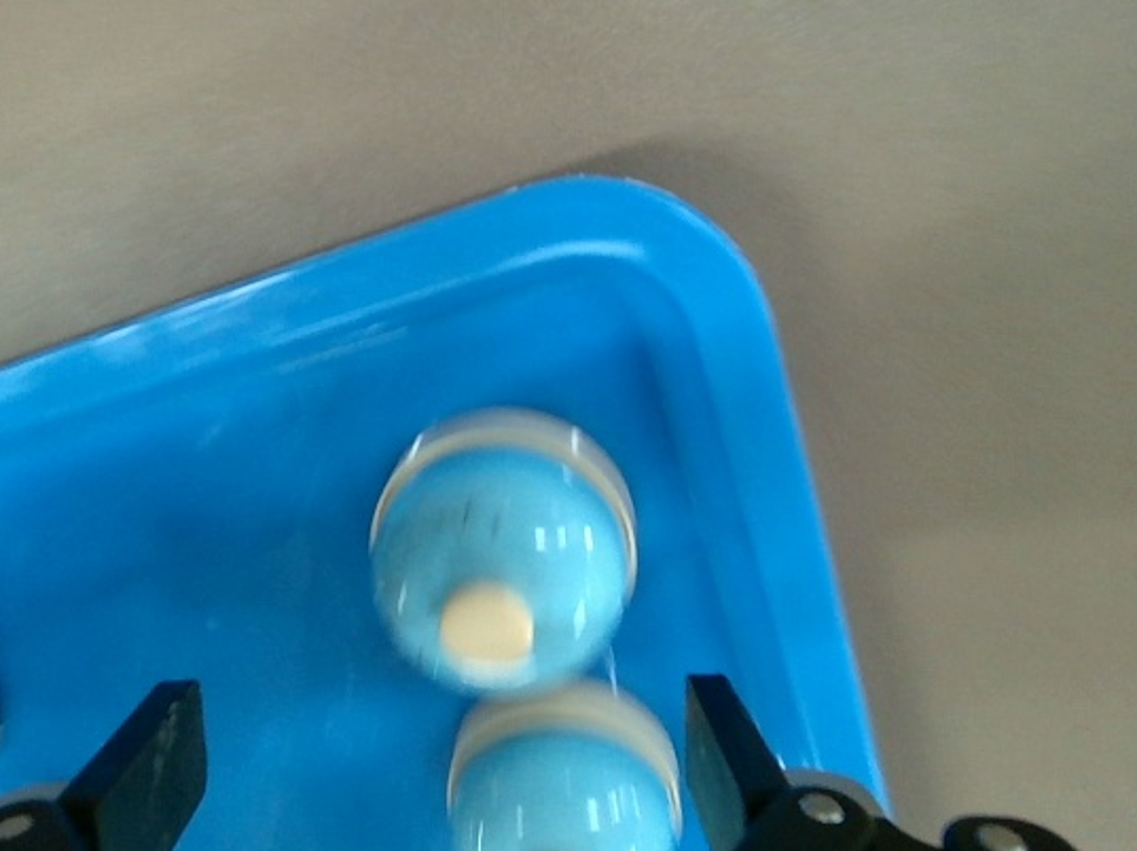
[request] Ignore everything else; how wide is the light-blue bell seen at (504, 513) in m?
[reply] 0.060 m
